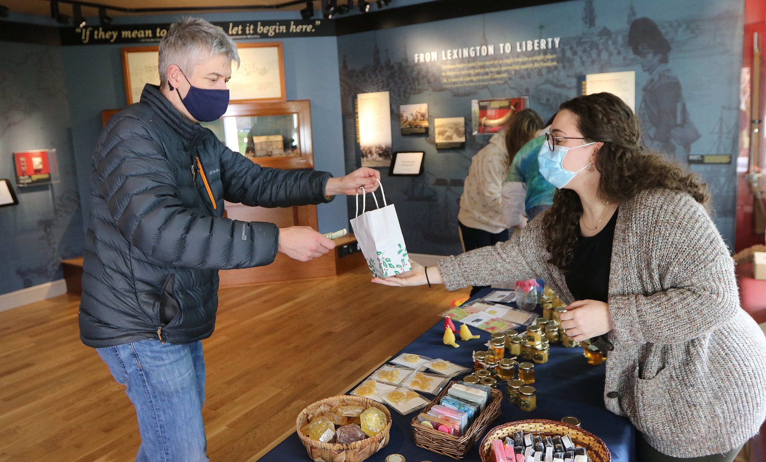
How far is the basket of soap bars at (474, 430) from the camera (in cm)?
152.6
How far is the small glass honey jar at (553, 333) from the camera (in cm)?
220.7
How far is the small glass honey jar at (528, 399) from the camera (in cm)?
168.0
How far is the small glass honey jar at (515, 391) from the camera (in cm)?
174.7
